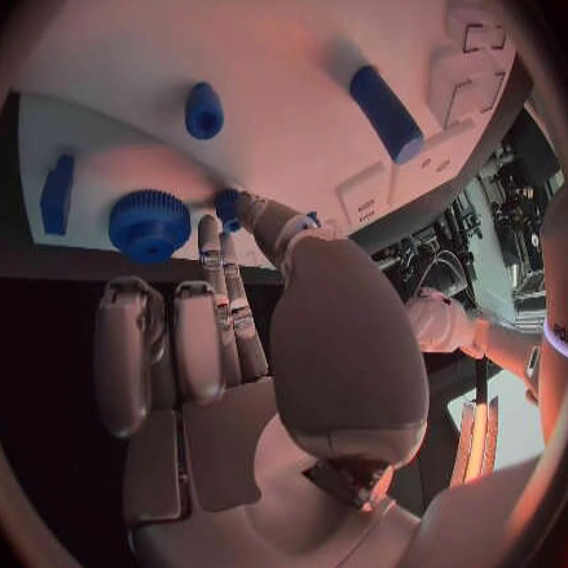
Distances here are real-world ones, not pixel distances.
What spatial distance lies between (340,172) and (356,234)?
0.715 ft

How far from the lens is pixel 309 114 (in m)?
0.08

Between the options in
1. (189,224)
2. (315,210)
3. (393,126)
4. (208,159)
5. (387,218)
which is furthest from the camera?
(387,218)

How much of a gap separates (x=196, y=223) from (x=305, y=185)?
0.327 feet

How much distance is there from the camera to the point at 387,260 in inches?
55.00

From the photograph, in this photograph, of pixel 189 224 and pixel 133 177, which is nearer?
pixel 133 177

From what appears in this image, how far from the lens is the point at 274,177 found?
12.2 centimetres

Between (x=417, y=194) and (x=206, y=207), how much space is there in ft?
1.04

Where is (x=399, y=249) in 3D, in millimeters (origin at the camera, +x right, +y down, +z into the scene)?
(1023, -240, 1356)

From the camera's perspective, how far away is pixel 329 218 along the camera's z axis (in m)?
0.22

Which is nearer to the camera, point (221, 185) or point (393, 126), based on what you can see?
point (393, 126)

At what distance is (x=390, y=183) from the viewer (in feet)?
0.58

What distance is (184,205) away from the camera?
107mm

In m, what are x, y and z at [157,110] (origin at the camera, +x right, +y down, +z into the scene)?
(-0.052, -0.059, 0.047)

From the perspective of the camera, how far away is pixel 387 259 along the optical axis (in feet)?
4.60

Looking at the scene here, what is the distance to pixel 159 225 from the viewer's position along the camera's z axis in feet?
0.30

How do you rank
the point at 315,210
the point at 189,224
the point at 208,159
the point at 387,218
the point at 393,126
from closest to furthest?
the point at 393,126, the point at 208,159, the point at 189,224, the point at 315,210, the point at 387,218

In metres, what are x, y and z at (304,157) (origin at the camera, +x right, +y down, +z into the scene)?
(0.016, -0.073, 0.113)

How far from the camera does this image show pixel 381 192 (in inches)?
7.45

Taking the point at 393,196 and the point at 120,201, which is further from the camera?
the point at 393,196

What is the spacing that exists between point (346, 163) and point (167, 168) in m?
0.14

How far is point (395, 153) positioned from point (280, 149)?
0.225 feet

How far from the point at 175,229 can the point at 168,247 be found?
0.040 ft
